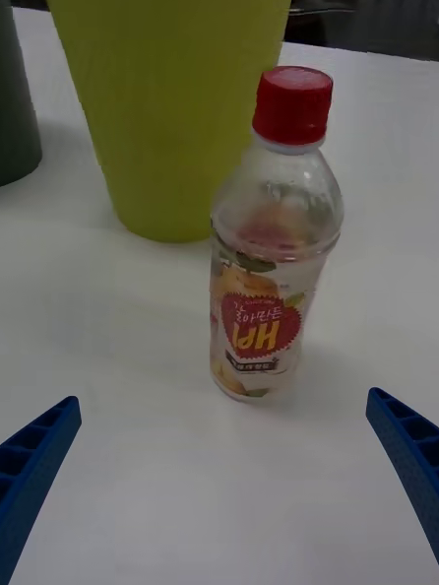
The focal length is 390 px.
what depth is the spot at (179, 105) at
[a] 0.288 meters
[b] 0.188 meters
a
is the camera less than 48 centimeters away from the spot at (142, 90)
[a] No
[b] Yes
b
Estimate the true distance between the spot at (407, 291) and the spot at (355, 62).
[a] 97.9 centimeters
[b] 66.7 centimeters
b
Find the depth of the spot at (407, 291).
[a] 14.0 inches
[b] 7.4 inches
a
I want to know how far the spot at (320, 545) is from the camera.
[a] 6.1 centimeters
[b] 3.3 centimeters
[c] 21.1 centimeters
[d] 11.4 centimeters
c
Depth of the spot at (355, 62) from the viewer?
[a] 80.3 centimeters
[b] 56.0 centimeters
a
